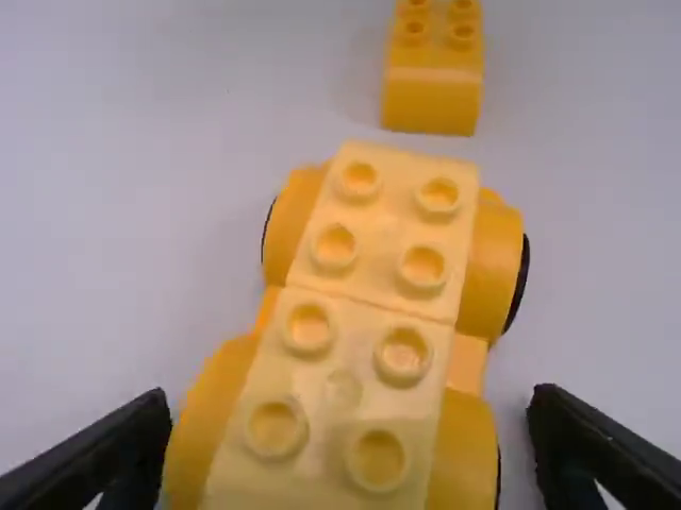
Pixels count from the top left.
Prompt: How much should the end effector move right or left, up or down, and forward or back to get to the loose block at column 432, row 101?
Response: 0.03 m to the right / 0.06 m up / 0.08 m forward.

